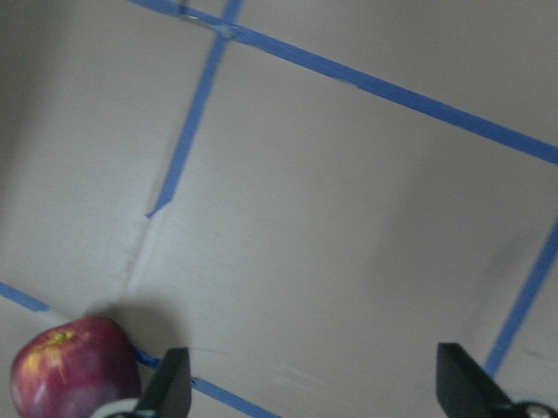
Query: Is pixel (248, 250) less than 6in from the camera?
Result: No.
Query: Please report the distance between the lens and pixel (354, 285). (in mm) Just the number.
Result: 272
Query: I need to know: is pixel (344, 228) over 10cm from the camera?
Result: Yes.
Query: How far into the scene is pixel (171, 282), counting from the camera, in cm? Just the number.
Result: 29.0
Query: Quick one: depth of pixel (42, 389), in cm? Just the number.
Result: 25.1
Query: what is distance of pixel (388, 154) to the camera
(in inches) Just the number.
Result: 10.3
